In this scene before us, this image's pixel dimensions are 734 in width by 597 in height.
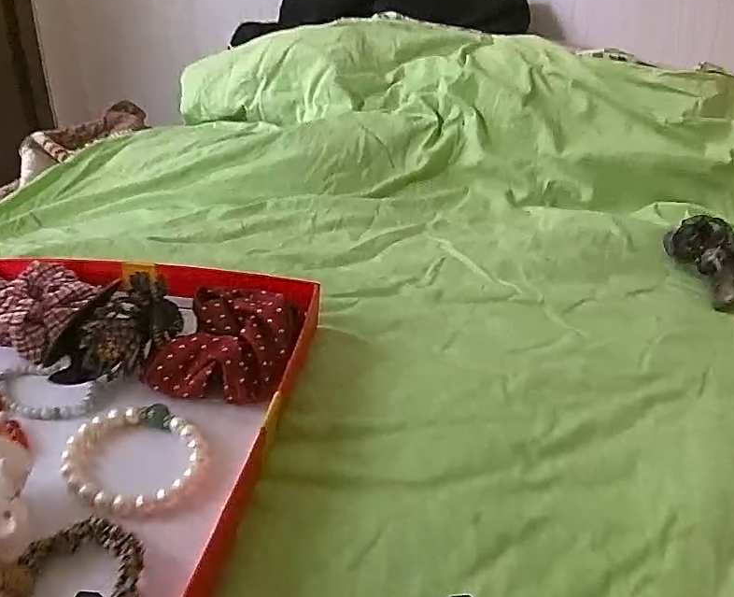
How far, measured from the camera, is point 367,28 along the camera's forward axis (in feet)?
2.18

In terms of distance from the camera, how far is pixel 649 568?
210mm

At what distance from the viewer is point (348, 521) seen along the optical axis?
22.6 cm

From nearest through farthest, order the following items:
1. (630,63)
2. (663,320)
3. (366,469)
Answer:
(366,469), (663,320), (630,63)

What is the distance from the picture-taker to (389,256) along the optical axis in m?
0.46

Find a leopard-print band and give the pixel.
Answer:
(73, 572)

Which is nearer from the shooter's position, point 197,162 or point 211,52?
point 197,162

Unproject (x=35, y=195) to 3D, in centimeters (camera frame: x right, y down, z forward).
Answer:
(-36.6, -13.9, 57.5)

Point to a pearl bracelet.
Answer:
(134, 461)

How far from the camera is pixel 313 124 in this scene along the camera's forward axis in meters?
0.59

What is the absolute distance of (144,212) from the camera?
0.53 m

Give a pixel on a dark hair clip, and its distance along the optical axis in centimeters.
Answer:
[715, 256], 42.1 centimeters

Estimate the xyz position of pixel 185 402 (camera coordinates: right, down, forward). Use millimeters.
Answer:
(-93, 52, 280)

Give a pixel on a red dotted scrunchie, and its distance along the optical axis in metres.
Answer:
(226, 358), 0.273 metres

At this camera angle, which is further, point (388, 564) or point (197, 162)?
point (197, 162)

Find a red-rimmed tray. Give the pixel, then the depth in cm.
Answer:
[236,496], 20.9 cm

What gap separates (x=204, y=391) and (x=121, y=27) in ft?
3.56

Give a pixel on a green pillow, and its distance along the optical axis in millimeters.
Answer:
(376,78), 659 millimeters

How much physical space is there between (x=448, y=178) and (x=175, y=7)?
75.1 centimetres

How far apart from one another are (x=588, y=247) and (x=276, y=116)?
405 mm

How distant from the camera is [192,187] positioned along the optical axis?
1.822ft

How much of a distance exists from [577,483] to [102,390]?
24.9cm

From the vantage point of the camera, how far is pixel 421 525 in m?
0.23
